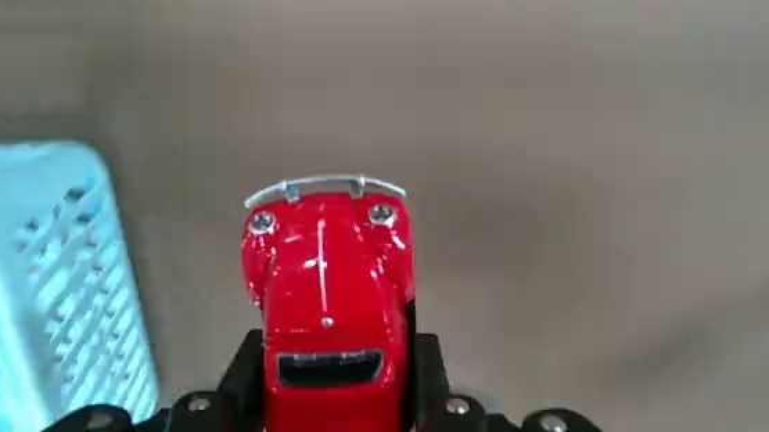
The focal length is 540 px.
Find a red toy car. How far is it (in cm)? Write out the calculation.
Position in the image: (326, 243)
Edge pixels: (265, 346), (411, 340)
Span in pixels = √((411 - 265)² + (346 - 340)²) = 146 px
Physical span ≈ 3.7 cm
Depth = focal length · physical span / span in pixels = 540 · 3.7 / 146 = 13.7 cm
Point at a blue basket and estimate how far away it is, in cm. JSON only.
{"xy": [36, 335], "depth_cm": 25.8}
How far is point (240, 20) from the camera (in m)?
0.376
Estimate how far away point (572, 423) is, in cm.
10.0
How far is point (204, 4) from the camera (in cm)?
37.3
